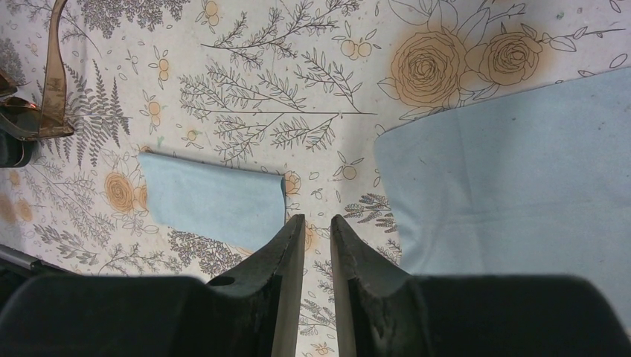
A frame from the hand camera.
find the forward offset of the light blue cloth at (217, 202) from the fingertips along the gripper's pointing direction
About 71 millimeters
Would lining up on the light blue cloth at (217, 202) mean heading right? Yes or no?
No
